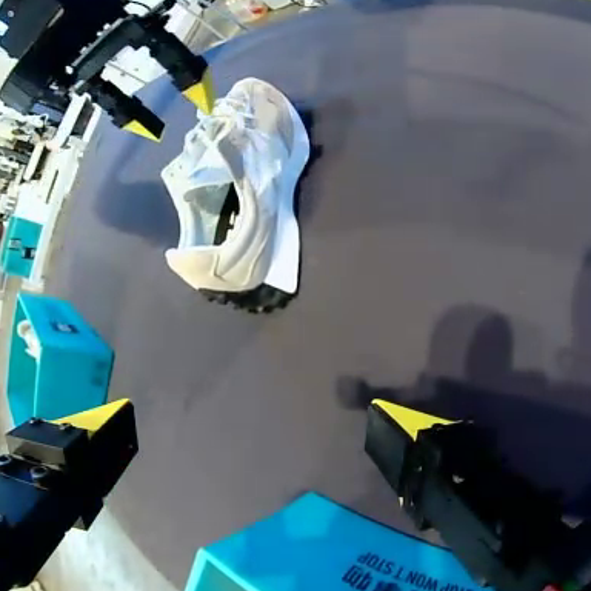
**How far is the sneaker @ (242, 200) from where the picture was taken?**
279 mm

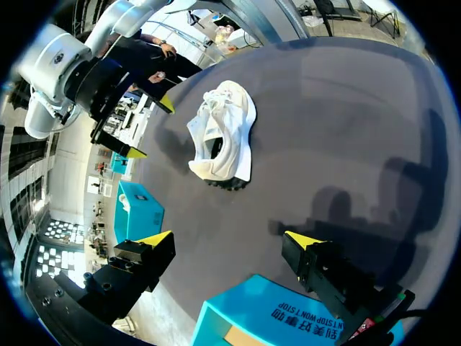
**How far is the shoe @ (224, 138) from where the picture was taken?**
278 mm

